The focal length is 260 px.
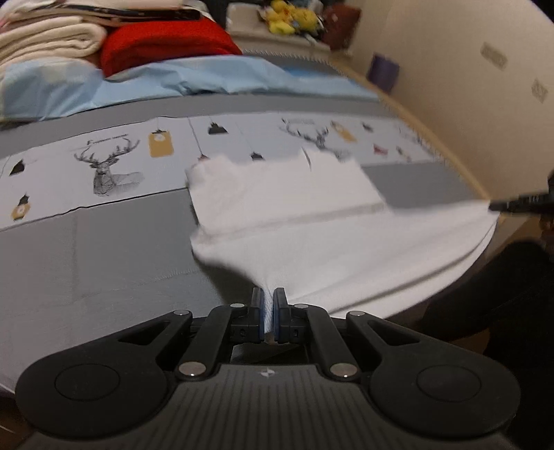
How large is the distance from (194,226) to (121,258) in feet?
0.505

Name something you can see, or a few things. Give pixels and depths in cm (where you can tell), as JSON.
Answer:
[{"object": "grey bedcover", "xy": [103, 249], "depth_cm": 40.3}, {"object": "red garment", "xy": [166, 45], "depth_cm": 70.5}, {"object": "white garment", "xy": [287, 215]}, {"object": "printed band", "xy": [103, 162]}, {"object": "cream wall", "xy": [450, 69], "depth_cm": 105.6}, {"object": "light blue sheet", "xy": [145, 82], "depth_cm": 76.3}]

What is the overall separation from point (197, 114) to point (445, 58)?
59.89 inches

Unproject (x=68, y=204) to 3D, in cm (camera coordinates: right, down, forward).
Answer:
(-44.2, -5.9, 43.6)

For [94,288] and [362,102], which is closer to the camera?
[94,288]

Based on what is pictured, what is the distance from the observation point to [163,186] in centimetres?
52.8

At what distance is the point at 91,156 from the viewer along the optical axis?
535mm

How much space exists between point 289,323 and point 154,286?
354mm

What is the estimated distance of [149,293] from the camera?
38.1 cm

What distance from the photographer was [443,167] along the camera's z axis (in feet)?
3.059

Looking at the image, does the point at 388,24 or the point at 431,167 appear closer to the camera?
the point at 431,167

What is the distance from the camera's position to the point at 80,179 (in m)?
0.485

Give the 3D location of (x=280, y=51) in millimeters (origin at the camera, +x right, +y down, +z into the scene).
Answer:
(64, -1162, 1372)

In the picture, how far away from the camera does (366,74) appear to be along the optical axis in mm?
1486

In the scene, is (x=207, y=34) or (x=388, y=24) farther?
(x=388, y=24)

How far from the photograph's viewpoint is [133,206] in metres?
0.477

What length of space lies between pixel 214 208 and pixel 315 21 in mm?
1662

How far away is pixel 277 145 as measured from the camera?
711mm
